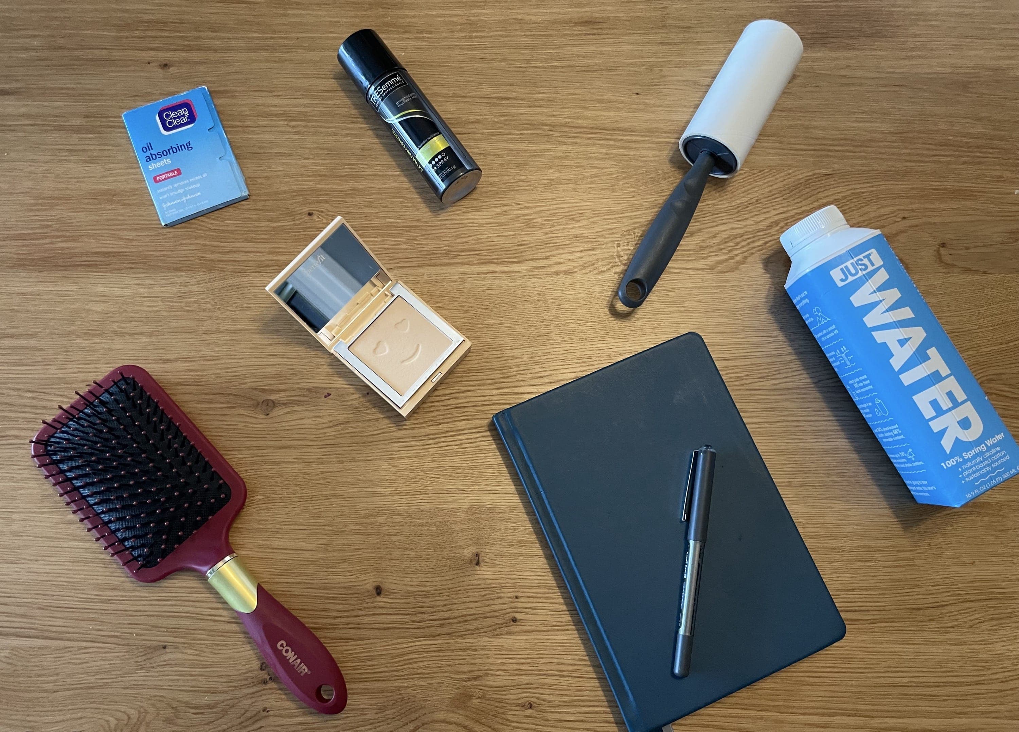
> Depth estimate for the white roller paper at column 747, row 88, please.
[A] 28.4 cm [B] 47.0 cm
B
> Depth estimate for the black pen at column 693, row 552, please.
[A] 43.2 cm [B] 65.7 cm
A
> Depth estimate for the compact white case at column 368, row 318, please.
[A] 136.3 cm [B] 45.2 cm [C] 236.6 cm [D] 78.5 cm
B
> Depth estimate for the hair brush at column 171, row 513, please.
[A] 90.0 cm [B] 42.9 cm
B
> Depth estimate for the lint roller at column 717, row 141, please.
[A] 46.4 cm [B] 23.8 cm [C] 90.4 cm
A
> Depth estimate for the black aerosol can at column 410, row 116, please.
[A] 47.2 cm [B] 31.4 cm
A
